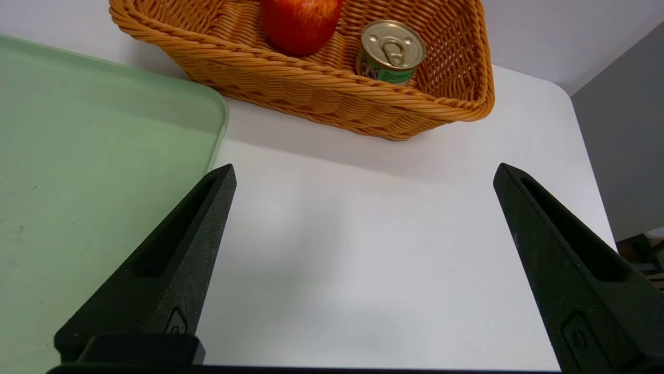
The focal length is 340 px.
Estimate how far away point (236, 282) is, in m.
0.245
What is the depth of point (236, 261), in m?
0.252
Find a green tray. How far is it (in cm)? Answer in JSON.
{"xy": [111, 128], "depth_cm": 27.6}
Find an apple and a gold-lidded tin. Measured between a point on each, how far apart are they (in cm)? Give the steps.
Apple: at (301, 21), depth ~ 30.1 cm
Gold-lidded tin: at (392, 51), depth ~ 33.0 cm
Gap in the image plane ~ 8.9 cm
Depth gap = 33.0 - 30.1 = 2.9 cm
Straight-line distance = sqrt(gap in the image plane**2 + depth gap**2) = sqrt(8.9**2 + 2.9**2) = 9.4 cm
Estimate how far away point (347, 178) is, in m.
0.308
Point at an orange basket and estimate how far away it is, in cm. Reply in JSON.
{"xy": [356, 108], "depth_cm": 28.2}
